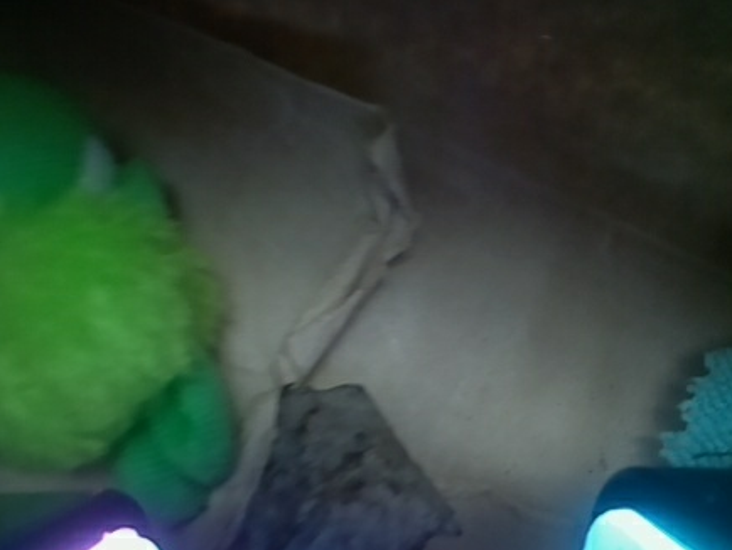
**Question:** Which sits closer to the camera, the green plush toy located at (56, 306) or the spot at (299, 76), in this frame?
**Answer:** green plush toy located at (56, 306)

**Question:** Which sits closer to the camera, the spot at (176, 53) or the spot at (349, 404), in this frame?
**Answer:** spot at (349, 404)

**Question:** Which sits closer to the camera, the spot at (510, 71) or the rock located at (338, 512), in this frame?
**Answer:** rock located at (338, 512)

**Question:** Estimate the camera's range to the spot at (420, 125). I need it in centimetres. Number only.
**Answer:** 11.8

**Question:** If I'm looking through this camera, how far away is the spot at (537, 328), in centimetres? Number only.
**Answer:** 11.5

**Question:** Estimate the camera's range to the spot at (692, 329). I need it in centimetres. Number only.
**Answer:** 11.8

